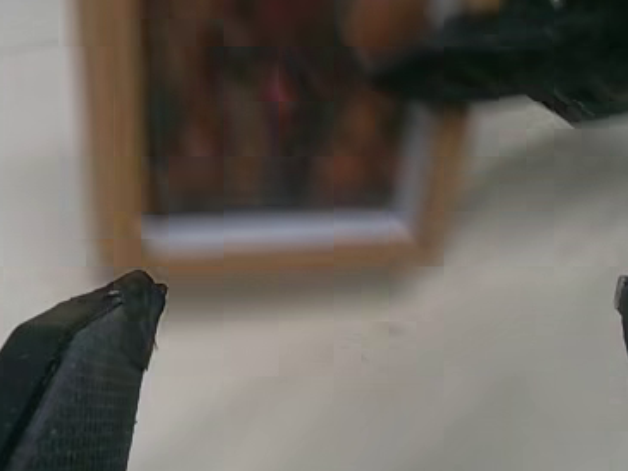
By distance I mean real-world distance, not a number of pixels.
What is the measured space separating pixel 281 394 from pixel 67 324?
129 mm

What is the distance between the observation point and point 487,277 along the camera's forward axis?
0.24m

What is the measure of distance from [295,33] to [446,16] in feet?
0.15

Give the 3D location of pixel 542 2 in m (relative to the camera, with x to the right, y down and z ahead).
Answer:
(0.071, -0.073, 0.208)

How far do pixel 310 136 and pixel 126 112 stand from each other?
55mm

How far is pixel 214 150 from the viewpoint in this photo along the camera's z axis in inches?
7.99

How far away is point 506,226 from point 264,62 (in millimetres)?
124

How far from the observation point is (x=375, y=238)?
22.8 centimetres

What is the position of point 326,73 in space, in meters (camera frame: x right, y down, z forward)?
(0.004, -0.048, 0.200)

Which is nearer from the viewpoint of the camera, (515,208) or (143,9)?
(143,9)

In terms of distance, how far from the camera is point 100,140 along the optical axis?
189 mm

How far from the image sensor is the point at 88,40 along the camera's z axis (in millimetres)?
176

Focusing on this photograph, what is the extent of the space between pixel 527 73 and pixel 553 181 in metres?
0.10

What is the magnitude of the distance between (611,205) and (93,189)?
209 mm

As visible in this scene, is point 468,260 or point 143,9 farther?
point 468,260

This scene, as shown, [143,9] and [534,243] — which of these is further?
[534,243]

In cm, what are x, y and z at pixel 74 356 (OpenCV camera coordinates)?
(-2.6, 1.3, 7.4)

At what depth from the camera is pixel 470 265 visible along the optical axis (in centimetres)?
24.7

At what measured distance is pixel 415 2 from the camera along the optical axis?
195 millimetres

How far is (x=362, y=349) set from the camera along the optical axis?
216mm

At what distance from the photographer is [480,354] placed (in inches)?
8.65
